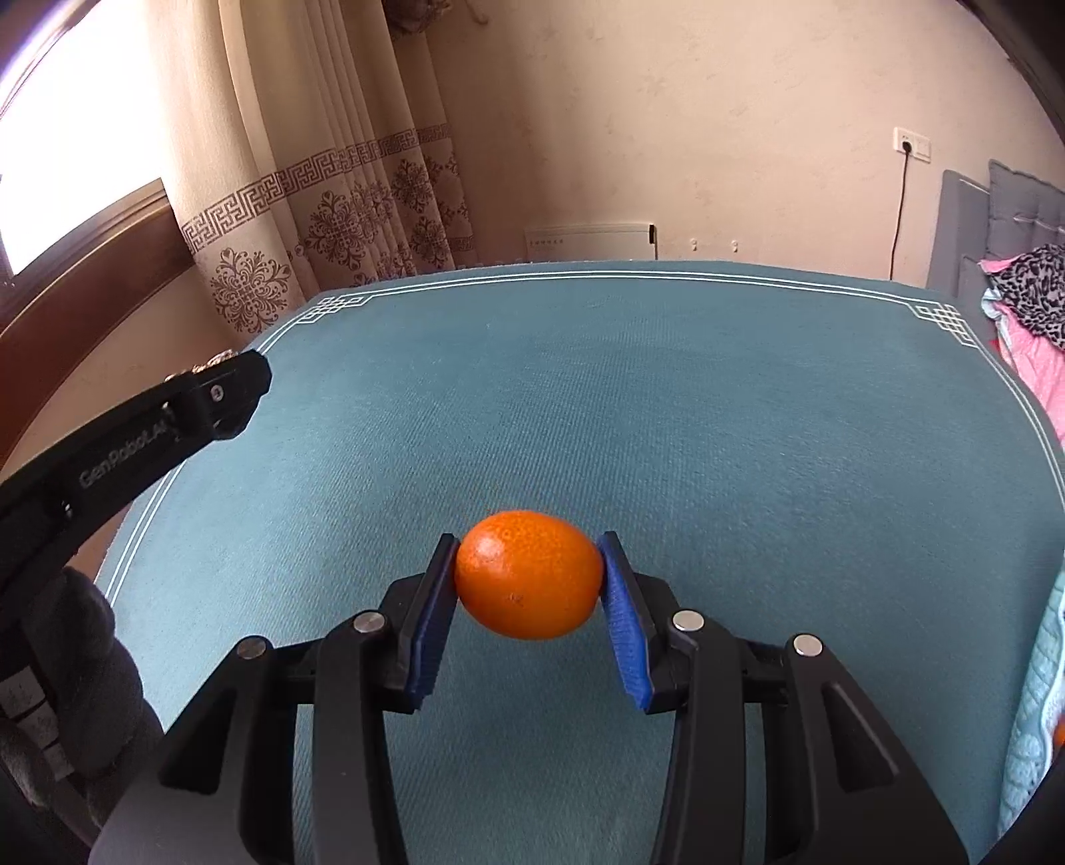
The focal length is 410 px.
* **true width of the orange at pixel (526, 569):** 0.04m.
